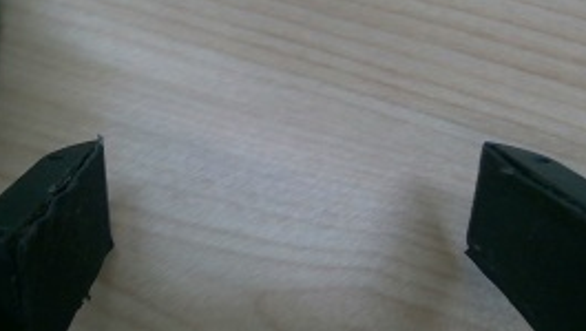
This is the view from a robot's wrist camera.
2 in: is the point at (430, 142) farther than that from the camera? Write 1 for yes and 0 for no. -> 1
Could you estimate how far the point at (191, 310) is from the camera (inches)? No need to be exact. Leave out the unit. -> 4
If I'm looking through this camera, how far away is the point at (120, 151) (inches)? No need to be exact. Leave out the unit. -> 4
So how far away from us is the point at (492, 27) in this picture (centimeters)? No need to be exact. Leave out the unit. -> 13
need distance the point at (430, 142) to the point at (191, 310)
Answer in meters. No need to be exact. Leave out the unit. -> 0.07
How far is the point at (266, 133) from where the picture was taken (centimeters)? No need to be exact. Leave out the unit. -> 12
